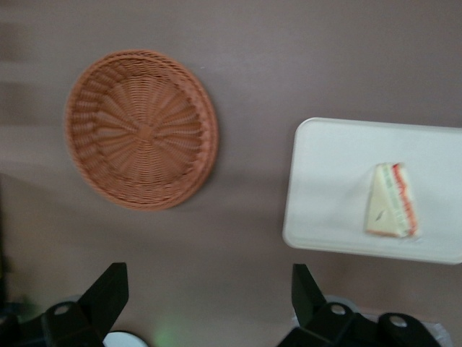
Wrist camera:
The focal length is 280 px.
Does the TCP fall short of the basket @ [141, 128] after 30 centimetres along its heading? Write 1 for yes and 0 for no.
=> 1
Sideways adjustment for the basket? A rough figure will do. Say it as you would aloud.
=> left: seventeen centimetres
